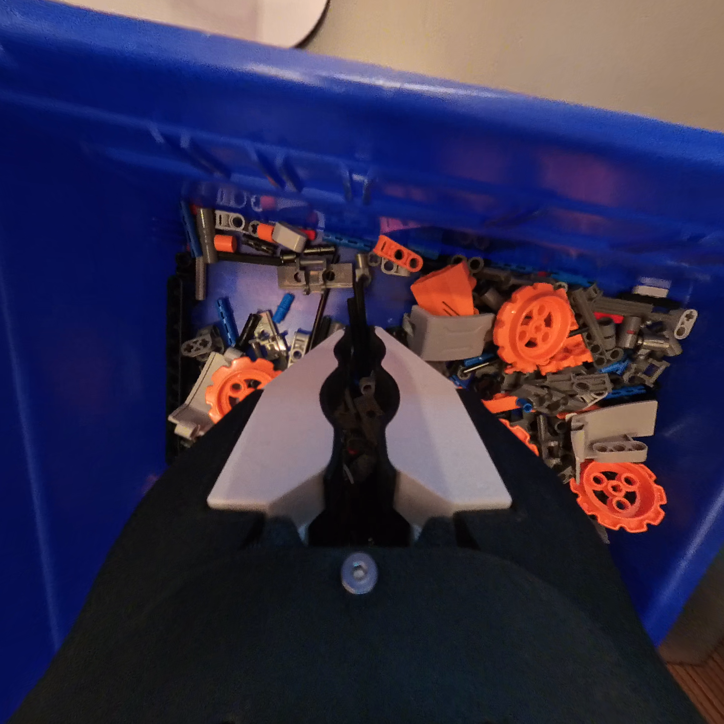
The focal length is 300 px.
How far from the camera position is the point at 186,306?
0.149m

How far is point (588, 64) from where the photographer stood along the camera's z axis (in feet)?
0.441

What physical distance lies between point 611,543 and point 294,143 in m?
0.250

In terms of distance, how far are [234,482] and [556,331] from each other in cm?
14.9

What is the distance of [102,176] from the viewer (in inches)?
4.09

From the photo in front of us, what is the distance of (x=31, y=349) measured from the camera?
9.3 centimetres

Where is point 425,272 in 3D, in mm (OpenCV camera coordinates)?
(32, -45, 152)

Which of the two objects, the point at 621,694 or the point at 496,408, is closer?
the point at 621,694

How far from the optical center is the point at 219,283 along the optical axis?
0.513ft

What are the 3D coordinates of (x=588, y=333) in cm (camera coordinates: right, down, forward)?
(11.6, -1.5, 15.6)

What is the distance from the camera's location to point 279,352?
0.161 metres

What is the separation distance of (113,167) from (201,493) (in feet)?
0.379

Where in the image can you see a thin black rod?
(358, 304)

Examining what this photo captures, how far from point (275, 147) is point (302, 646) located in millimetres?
97

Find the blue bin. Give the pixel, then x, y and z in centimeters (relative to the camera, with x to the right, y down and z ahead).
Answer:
(98, 353), at (-10.0, -0.3, 11.5)

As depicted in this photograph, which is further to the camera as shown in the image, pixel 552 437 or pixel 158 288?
pixel 552 437

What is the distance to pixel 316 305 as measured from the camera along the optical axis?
0.524 feet

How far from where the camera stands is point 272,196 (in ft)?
0.357

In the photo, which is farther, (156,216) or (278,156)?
(156,216)
